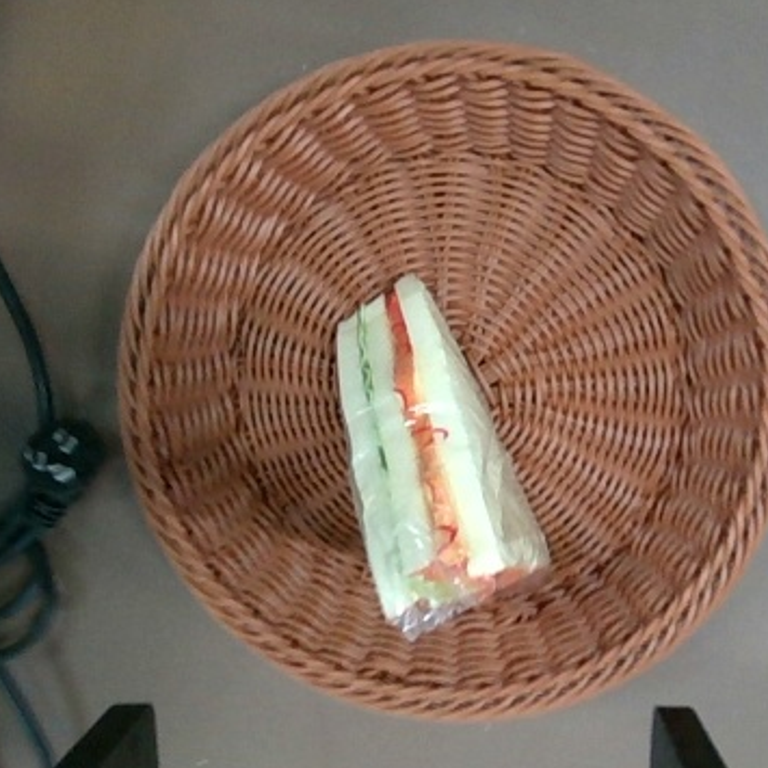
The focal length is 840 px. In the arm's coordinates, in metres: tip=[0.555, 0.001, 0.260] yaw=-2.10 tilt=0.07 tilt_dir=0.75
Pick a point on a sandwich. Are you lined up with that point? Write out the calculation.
Sandwich: pixel (429, 470)
Going straight down, the gripper lands at: (464, 538)
Offset right in the picture: about -0.015 m
Offset up in the picture: about 0.021 m
Picture right, in the arm's axes = (cos(yaw), sin(yaw)) = (cos(-2.10), sin(-2.10)) = (-0.505, -0.863)
Picture up, in the arm's axes = (-sin(yaw), cos(yaw)) = (0.863, -0.505)
Move = offset right * picture right + offset up * picture up = -0.015 * (-0.505, -0.863) + 0.021 * (0.863, -0.505) = (0.026, 0.002) m
New position = tip + move = (0.555, 0.001) + (0.026, 0.002) = (0.581, 0.003) m
Distance to move = sqrt(0.026^2 + 0.002^2) = 0.026 m
Lined up (within 0.02 m)? 0.026 >= 0.02, so no
